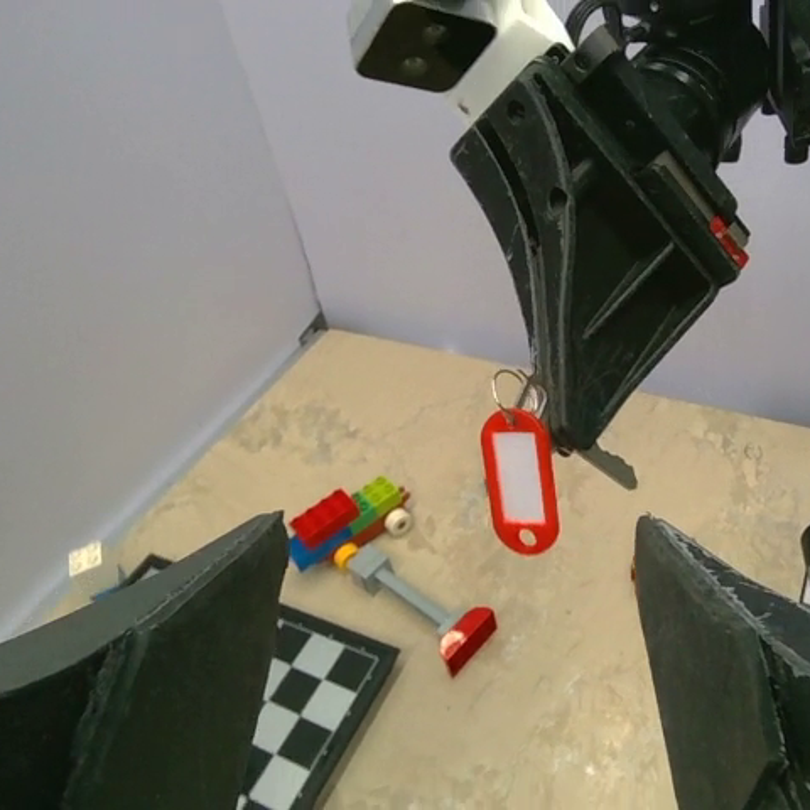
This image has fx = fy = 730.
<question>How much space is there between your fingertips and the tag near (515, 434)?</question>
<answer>0.072m.</answer>
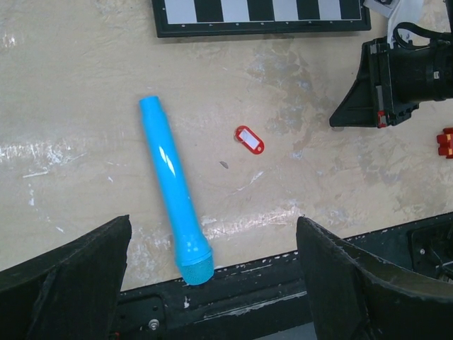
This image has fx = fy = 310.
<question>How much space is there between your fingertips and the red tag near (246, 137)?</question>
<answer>0.285m.</answer>
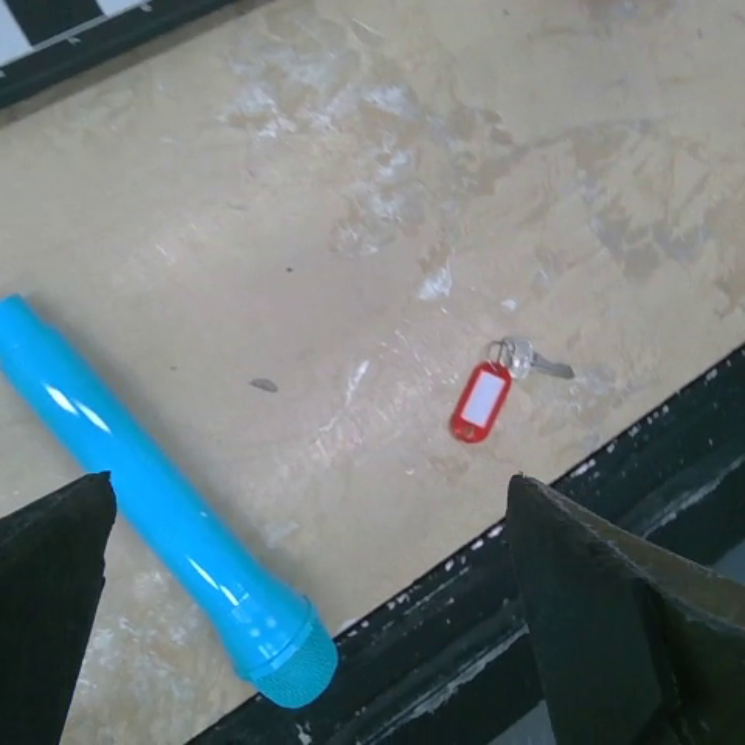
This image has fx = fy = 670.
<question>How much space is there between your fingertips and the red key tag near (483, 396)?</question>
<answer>0.248m.</answer>
